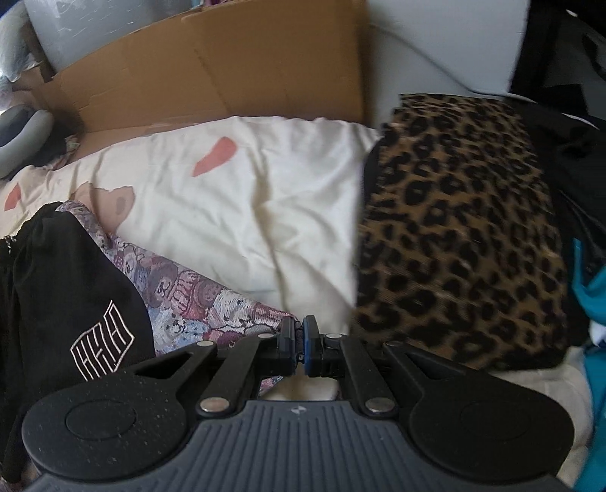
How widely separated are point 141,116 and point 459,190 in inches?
22.59

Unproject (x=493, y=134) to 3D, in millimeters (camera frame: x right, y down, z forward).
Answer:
(202, -127, 222)

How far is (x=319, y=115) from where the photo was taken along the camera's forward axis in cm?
35.9

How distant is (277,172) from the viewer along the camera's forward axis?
31.0cm

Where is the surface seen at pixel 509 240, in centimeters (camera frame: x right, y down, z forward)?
(16.6, -1.3, 17.9)

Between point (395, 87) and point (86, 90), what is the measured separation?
0.636 m

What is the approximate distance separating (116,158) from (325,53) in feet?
1.273

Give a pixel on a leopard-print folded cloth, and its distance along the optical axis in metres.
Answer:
(462,227), 0.180 metres

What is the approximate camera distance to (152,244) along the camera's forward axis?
0.297 metres

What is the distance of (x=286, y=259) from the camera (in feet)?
0.850

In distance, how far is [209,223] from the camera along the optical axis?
0.976 ft

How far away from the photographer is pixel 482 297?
17.1 centimetres

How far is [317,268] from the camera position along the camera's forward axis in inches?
9.95

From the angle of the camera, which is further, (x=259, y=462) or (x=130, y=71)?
(x=130, y=71)

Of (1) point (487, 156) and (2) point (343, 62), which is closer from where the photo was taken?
(1) point (487, 156)

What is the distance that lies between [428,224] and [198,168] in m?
0.295

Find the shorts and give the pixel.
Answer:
(75,288)

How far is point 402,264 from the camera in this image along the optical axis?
0.180m
